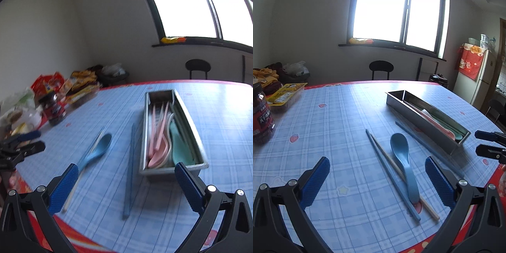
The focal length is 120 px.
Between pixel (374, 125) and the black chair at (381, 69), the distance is ninety-eight centimetres.
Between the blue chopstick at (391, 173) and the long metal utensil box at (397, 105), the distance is twenty-two centimetres.
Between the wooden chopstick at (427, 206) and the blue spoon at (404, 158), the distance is ten centimetres.
